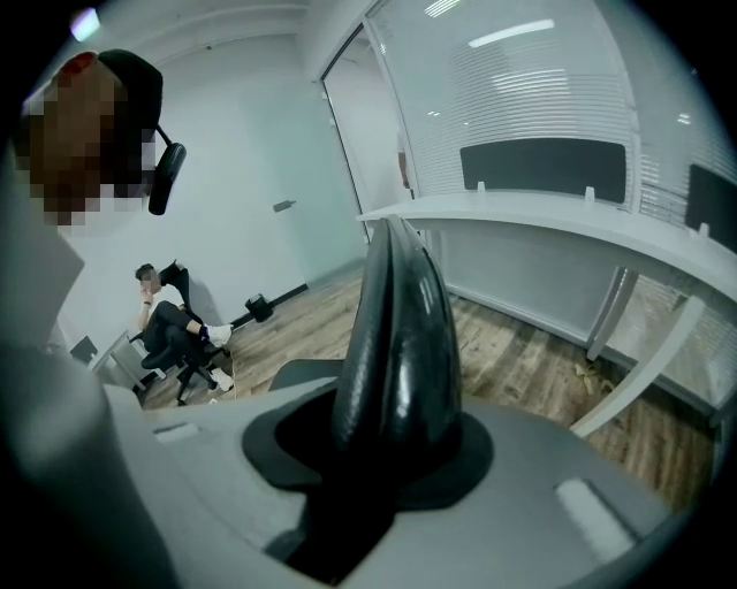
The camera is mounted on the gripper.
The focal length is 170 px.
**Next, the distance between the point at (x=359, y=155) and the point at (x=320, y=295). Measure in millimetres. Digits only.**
1726

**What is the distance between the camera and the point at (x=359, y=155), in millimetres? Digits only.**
1745

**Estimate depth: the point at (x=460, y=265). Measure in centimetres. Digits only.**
118.5

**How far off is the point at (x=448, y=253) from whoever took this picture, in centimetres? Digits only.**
121.1

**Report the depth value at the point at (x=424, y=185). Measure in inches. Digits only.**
42.0

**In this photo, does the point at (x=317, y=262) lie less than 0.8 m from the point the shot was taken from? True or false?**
False.

